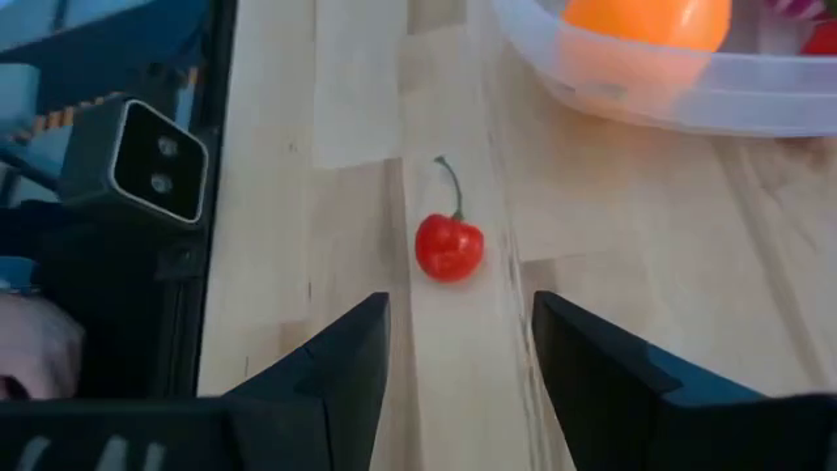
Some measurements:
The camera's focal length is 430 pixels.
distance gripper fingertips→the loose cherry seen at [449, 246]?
5.6cm
